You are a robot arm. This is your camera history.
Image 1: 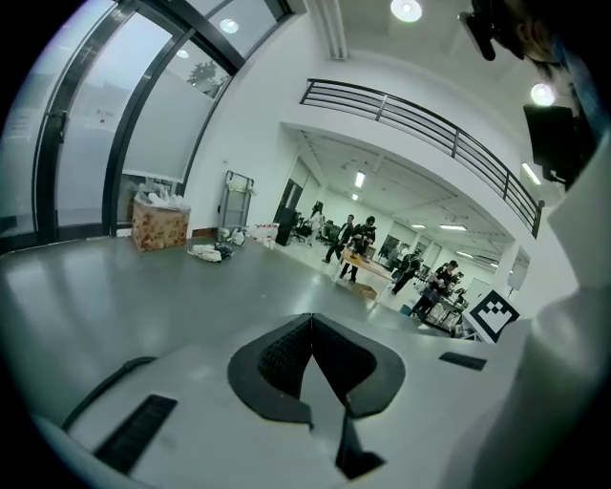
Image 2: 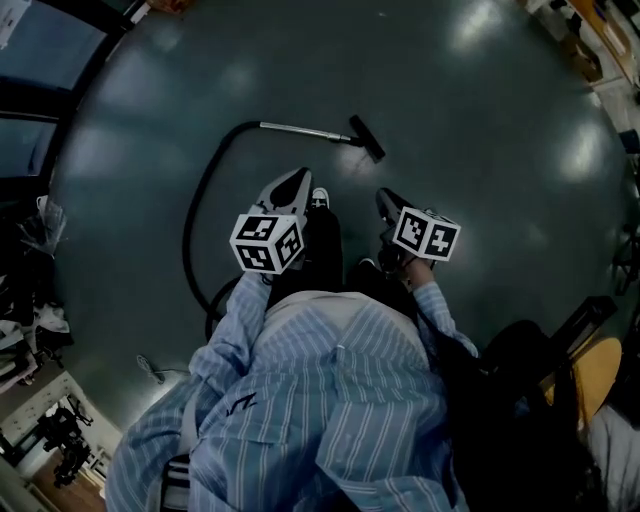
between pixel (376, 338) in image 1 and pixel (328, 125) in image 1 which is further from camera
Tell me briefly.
Pixel (328, 125) in image 1 is further.
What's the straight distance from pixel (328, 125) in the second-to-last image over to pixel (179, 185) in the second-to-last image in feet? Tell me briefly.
The distance is about 7.9 ft.
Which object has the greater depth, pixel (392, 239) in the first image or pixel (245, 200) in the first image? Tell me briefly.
pixel (392, 239) in the first image
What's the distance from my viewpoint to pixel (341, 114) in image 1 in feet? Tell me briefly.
Estimated at 6.0 ft.
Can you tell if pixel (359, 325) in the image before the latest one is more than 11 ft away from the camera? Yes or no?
No
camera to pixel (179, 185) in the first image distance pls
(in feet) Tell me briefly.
Its depth is about 4.8 ft.
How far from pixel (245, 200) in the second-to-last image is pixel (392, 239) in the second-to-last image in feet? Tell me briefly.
Approximately 17.2 ft.
